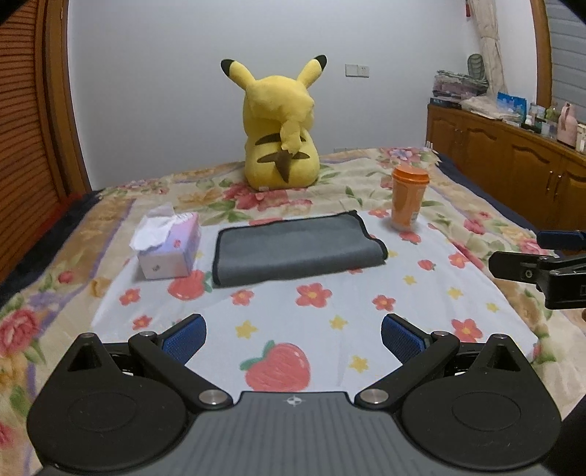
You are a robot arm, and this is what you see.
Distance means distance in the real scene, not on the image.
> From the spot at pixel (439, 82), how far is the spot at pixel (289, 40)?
1.1 m
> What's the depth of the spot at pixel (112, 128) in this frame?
1.4 m
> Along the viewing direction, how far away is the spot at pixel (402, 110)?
1.7 m
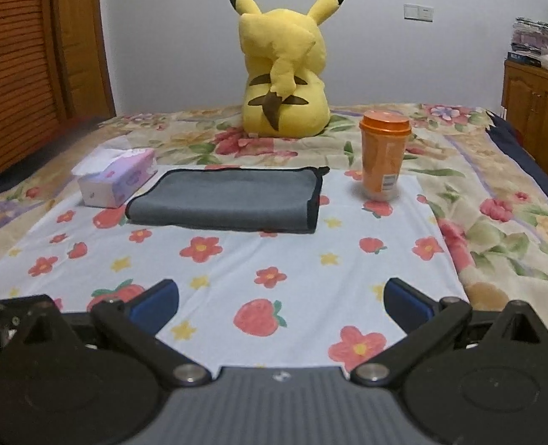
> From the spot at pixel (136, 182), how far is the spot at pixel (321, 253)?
0.4 m
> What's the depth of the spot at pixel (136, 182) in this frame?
0.6 m
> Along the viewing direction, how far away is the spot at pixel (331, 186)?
0.5 m
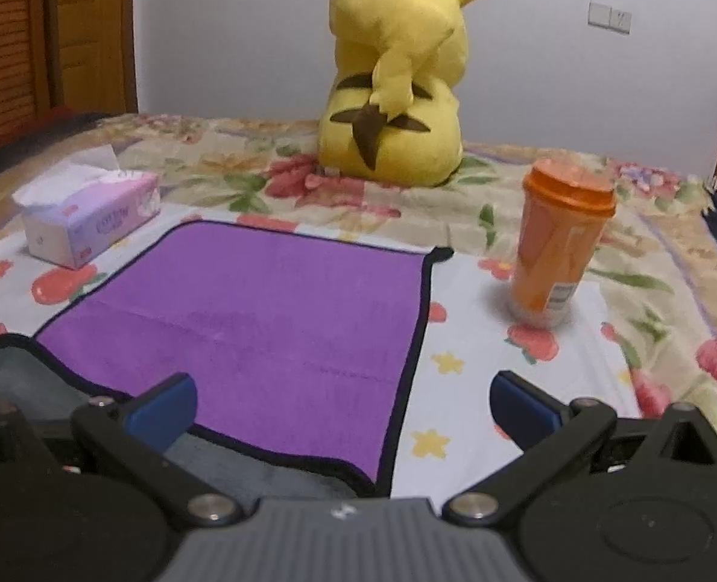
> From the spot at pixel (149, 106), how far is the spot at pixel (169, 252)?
1.8 m
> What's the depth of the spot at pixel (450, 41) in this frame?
0.6 m
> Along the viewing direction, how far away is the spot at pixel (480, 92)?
1.5 m
